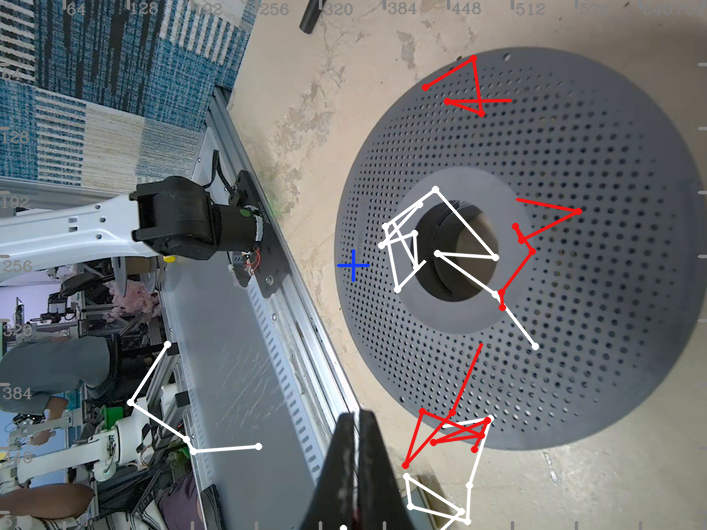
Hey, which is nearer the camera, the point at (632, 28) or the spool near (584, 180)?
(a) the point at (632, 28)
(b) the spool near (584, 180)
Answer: b
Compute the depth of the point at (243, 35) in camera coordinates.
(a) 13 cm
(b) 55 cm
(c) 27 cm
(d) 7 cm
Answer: b
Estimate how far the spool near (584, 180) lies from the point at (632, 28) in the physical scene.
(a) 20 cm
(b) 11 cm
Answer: b
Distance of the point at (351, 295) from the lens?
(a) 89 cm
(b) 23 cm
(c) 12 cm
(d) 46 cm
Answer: b
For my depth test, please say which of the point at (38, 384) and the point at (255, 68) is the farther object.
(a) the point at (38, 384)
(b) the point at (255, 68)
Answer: a
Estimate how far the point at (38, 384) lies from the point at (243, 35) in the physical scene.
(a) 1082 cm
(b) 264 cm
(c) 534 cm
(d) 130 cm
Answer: b
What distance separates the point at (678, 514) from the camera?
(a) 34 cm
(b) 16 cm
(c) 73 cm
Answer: b
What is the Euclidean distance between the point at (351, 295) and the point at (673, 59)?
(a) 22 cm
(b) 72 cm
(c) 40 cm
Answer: a
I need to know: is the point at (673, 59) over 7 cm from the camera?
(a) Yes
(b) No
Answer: a
